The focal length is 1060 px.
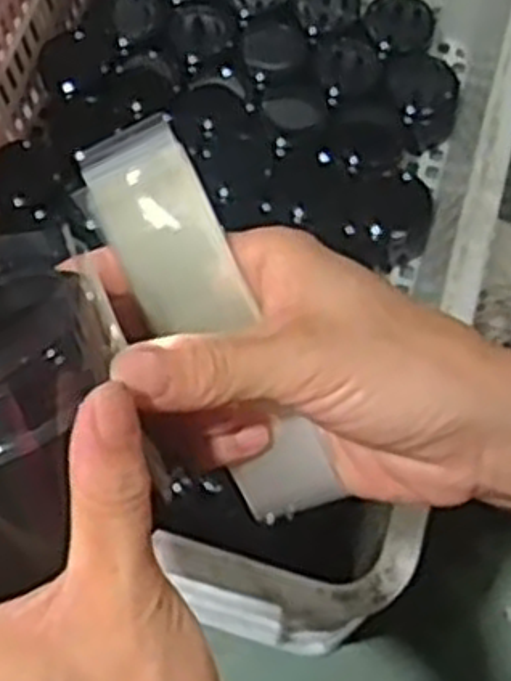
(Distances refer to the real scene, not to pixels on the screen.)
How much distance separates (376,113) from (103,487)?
0.74 meters

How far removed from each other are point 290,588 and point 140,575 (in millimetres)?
267

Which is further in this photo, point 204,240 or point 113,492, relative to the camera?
point 204,240

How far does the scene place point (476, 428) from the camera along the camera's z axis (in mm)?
295

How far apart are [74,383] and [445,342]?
100 mm

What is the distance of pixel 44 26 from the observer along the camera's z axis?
3.089 feet

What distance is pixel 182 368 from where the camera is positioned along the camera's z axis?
0.28 metres

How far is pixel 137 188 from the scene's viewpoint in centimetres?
30.8

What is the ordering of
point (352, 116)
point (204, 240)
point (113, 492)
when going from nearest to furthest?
point (113, 492) → point (204, 240) → point (352, 116)

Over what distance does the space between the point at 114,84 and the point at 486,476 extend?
2.369 feet

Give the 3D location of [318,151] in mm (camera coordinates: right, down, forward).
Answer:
(54, -161, 899)

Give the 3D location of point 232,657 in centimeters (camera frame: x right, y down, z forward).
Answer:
(-1.9, 23.0, 82.4)

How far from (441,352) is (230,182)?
639mm

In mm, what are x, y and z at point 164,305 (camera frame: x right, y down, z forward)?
(-27, -11, 319)

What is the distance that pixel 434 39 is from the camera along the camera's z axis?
3.261 feet

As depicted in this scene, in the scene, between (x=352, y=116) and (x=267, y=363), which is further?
(x=352, y=116)

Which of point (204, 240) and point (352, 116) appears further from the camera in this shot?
point (352, 116)

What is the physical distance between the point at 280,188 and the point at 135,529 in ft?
2.21

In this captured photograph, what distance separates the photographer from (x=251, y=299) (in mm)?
311

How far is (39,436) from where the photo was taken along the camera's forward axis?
274mm

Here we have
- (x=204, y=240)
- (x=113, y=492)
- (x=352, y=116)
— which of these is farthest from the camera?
(x=352, y=116)

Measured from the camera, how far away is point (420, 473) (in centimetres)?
30.8

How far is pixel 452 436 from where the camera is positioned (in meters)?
0.29
